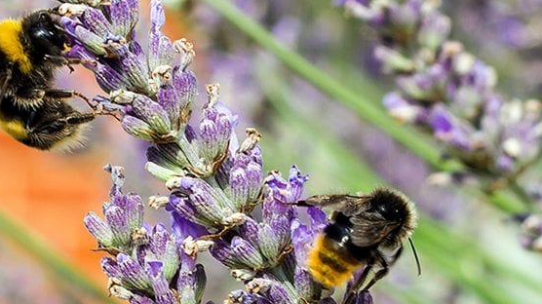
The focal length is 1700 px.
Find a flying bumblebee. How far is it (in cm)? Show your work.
Position in the image: (21, 84)
Opposite edges: (4, 19), (39, 148)
Apparent span = sqrt((39 - 4)^2 + (148 - 19)^2) = 134 px
Actual span: about 1.5 cm
Depth = focal length * actual span / apparent span = 1700 * 1.5 / 134 = 19.0 cm
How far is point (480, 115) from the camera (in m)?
0.195
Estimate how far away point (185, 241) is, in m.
0.149
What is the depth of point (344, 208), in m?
0.154
